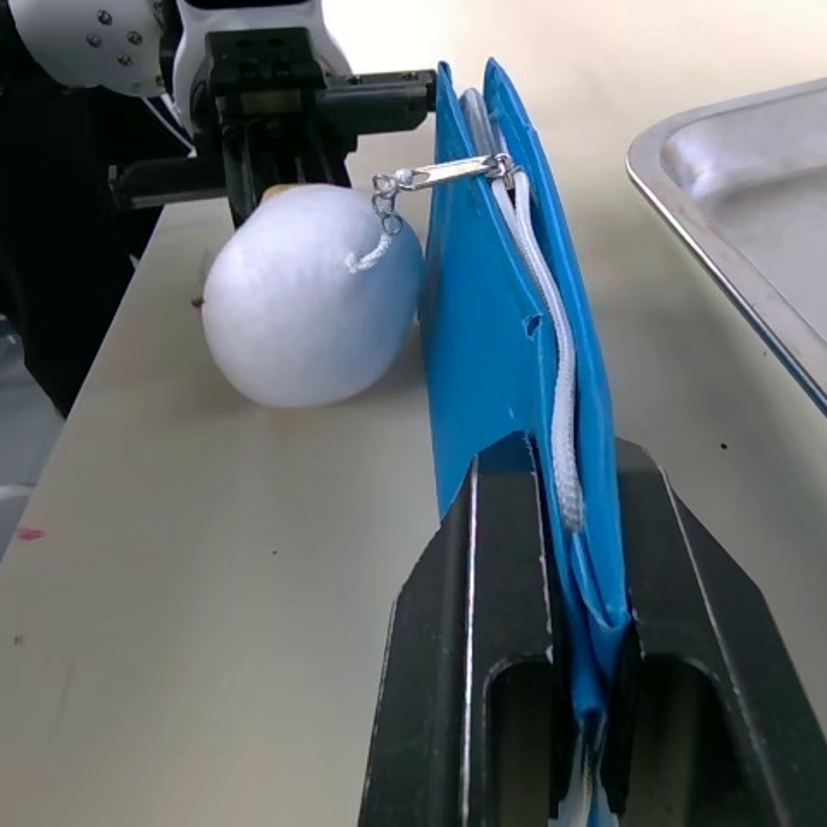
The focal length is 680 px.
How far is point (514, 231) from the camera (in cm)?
10.4
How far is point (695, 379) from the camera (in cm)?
18.7
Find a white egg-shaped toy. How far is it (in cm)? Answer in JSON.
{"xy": [305, 328], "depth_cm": 16.3}
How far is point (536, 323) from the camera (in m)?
0.091
